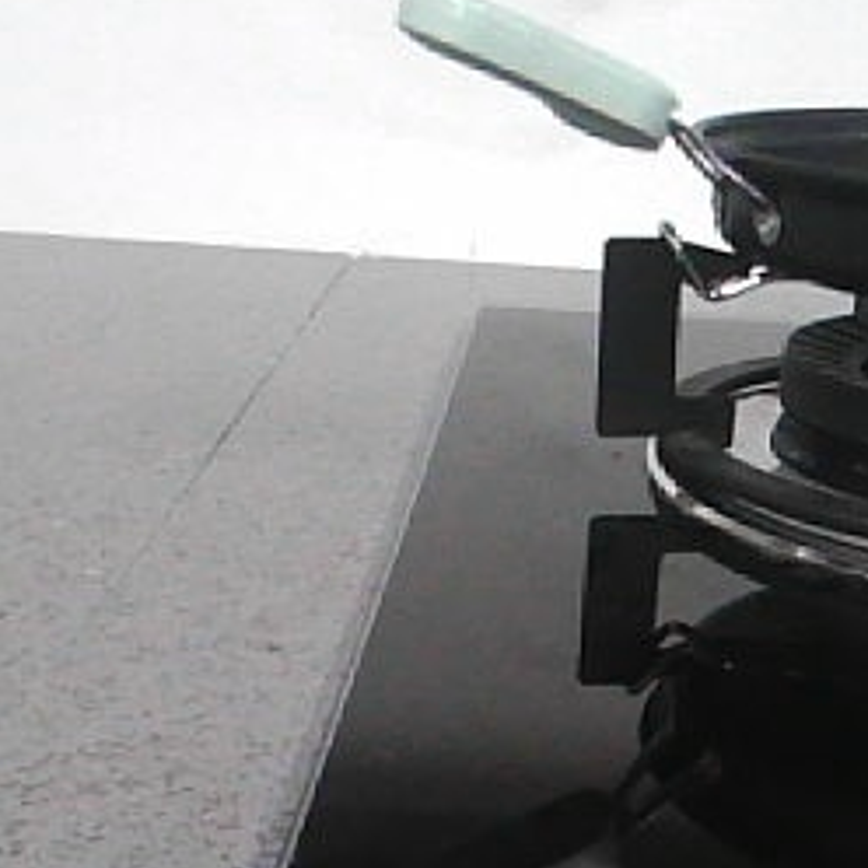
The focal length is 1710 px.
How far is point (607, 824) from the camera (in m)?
0.291
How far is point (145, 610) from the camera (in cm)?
37.5
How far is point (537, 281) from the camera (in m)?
0.684
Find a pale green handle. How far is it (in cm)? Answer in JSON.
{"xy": [589, 85], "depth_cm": 36.5}
